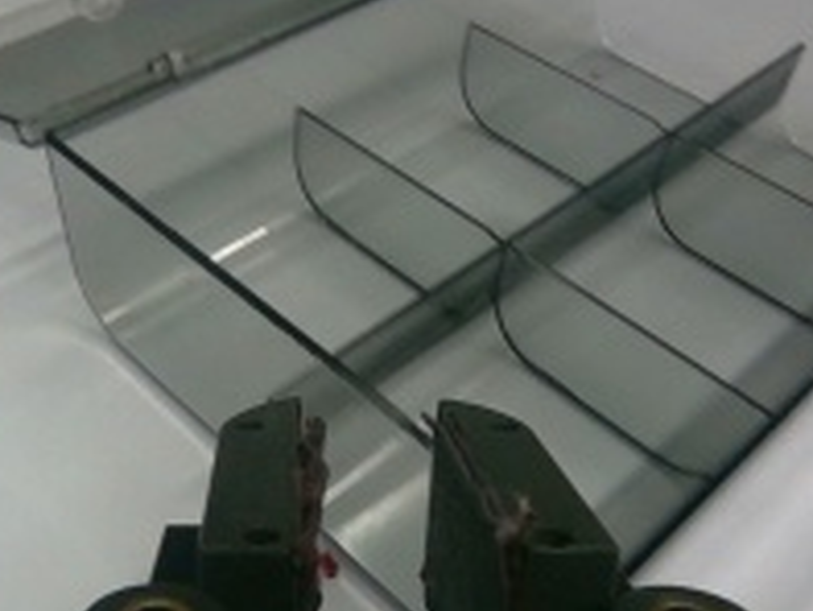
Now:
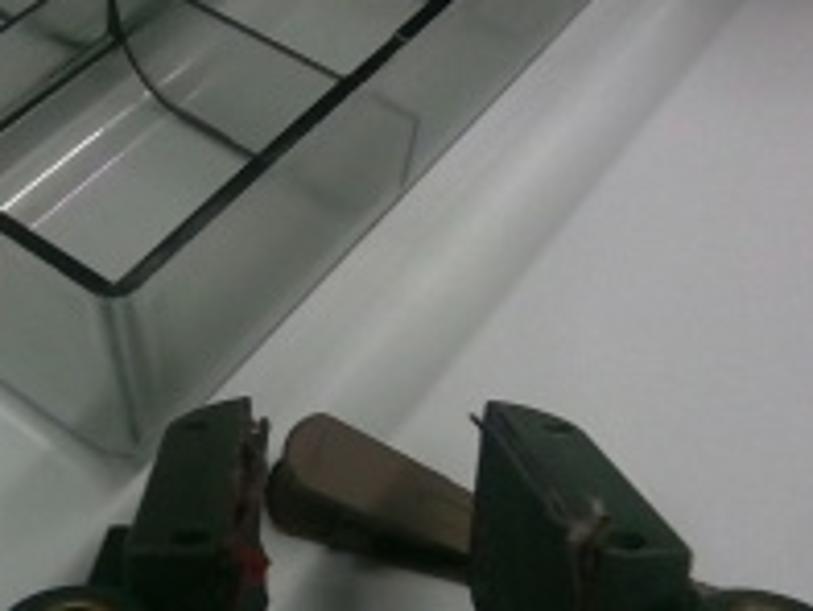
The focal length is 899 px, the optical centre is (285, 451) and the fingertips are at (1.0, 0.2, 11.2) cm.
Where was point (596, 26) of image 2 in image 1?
out of view
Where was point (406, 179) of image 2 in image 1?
[750, 451]
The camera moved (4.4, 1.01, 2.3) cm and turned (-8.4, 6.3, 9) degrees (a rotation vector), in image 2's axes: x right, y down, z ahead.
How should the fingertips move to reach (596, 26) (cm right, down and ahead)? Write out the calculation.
Match in image 1: out of view, so can't triangulate
Depth by eye ≈ 18.4 cm
Right of the camera = (x − centre x) × depth / focal length = (596 − 285) × 18.4 / 899 = 6.4 cm
Down from the camera = (y − centre y) × depth / focal length = (26 − 451) × 18.4 / 899 = -8.7 cm
From the fingertips = (right, down, depth) − fingertips = (6.4, -8.7, 18.4) − (1.0, 0.2, 11.2) = (5.4, -8.9, 7.2) cm
Would the fingertips close on that exact spot? no
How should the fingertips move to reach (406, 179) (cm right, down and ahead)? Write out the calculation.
Match in image 1: (750, 451)
Lens distortion: small
Without the rotation = (750, 451) rotated by (8.4, -6.3, -9) degrees = (622, 259)
Parallax in x = 622 − 406 = 216 px
Pixels from centre = 622 − 285 = 337 px
Depth = (focal length × move right − pixels from centre × move ahead) / parallax = (899 × 4.4 − 337 × 2.3) / 216 = (3955.6 − 775.1) / 216 = 3180.5 / 216 = 14.7 cm
Right of the camera = (x − centre x) × depth / focal length = (406 − 285) × 14.7 / 899 = 2.0 cm
Down from the camera = (y − centre y) × depth / focal length = (179 − 451) × 14.7 / 899 = -4.4 cm
From the fingertips = (right, down, depth) − fingertips = (2.0, -4.4, 14.7) − (1.0, 0.2, 11.2) = (1.0, -4.6, 3.5) cm
Would the fingertips close on that exact spot? no
